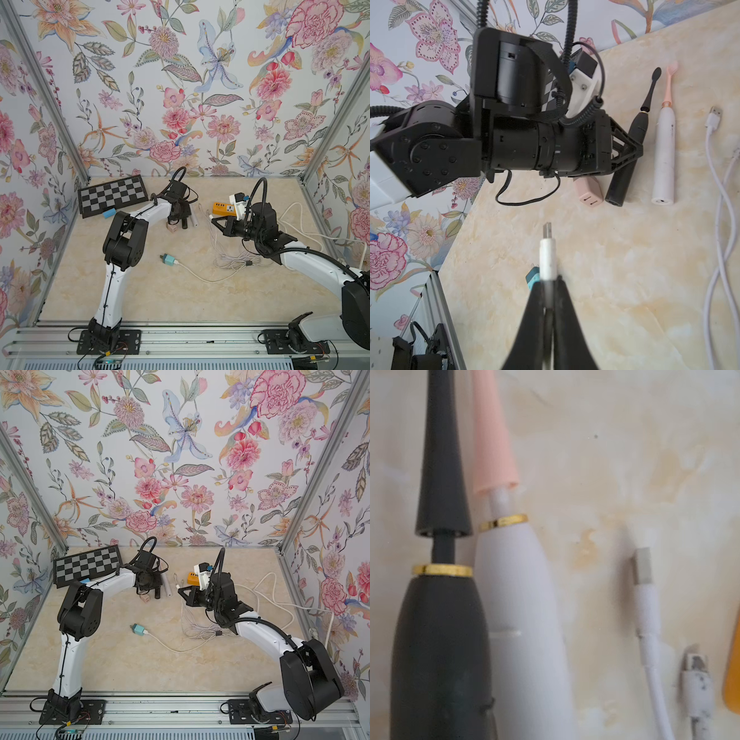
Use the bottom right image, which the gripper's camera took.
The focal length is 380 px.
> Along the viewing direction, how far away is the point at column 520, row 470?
I'd estimate 13.1 cm.
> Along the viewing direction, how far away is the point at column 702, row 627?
I'd estimate 17.6 cm.
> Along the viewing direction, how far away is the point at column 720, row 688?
I'd estimate 18.0 cm.
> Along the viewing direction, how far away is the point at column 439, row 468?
I'd estimate 7.6 cm.
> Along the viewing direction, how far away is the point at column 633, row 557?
I'd estimate 15.4 cm.
